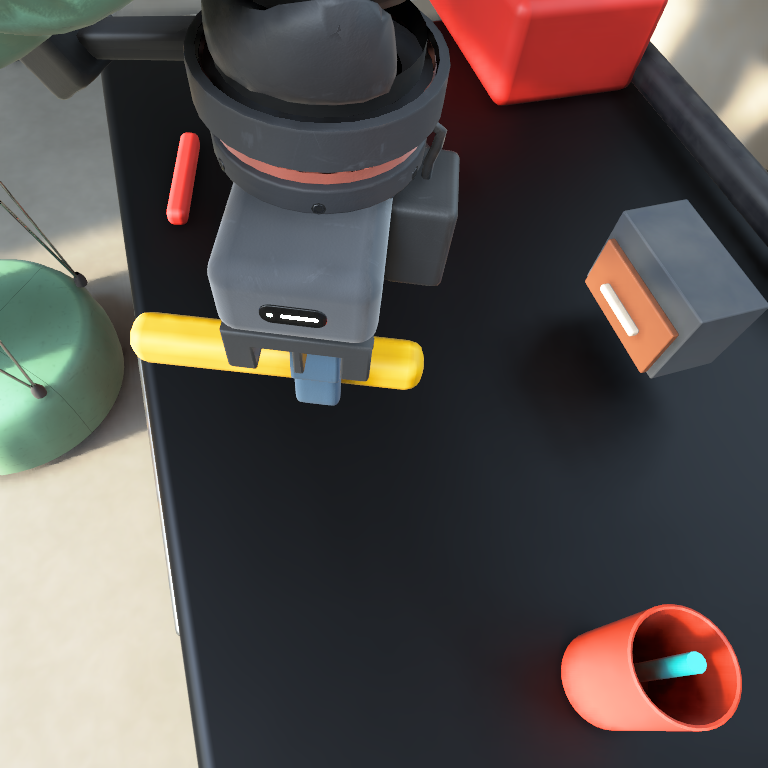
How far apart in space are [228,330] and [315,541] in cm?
35.4

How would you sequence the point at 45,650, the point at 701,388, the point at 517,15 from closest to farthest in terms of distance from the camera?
the point at 701,388 → the point at 517,15 → the point at 45,650

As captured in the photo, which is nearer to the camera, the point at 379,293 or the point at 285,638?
the point at 379,293

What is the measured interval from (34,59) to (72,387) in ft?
4.324

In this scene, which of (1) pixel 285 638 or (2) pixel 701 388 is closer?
(1) pixel 285 638

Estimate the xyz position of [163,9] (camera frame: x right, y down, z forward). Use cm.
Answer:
(-84.6, -143.7, 226.8)

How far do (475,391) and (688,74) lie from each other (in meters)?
1.900

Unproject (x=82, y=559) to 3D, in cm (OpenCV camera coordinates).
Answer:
(-68.0, 39.6, 133.3)

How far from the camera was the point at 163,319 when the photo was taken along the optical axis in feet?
0.909

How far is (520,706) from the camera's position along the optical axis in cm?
44.8

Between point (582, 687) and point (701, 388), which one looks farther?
point (701, 388)

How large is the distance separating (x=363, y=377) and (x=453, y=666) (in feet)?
1.153

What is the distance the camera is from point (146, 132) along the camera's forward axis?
29.01 inches

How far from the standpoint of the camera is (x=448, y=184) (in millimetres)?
188

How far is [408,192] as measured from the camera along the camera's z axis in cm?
18.5

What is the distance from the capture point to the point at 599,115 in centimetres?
82.8

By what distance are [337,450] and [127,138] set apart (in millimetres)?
492

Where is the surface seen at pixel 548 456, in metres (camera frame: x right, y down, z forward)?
(0.155, 0.068, 0.556)

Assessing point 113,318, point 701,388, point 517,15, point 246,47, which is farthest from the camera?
point 113,318

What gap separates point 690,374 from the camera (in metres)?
0.616

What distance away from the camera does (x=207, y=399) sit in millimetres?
558

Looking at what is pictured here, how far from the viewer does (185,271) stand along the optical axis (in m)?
0.632

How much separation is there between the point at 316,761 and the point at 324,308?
0.390 m
